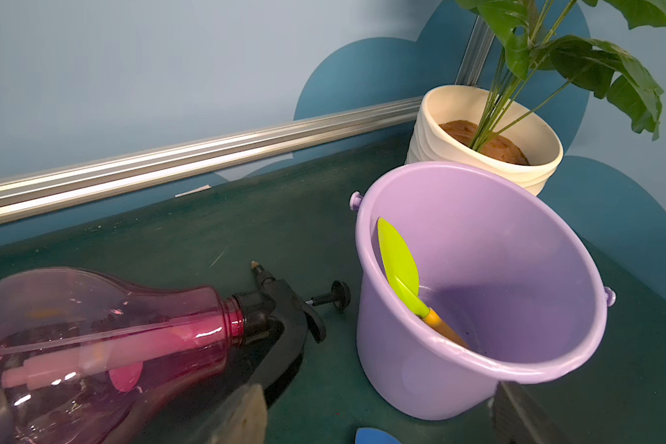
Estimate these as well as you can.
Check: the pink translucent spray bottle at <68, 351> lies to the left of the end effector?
yes

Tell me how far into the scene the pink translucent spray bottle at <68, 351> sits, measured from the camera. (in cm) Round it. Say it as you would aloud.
twenty-one centimetres

